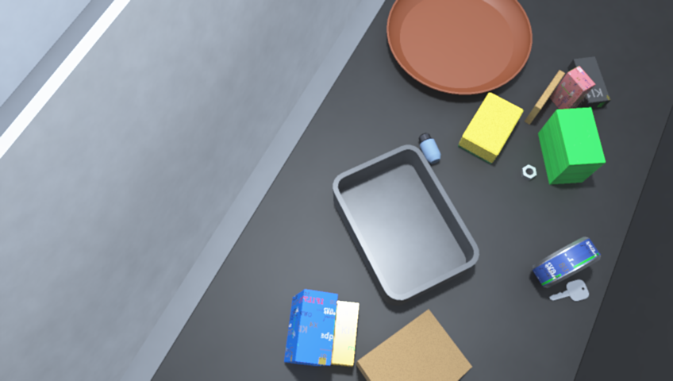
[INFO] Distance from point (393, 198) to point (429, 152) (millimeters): 88
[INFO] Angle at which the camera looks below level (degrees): 70
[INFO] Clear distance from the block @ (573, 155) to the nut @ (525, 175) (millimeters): 20
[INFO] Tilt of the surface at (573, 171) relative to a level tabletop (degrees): 90
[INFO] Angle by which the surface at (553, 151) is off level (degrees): 90
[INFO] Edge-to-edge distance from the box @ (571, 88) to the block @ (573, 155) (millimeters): 29
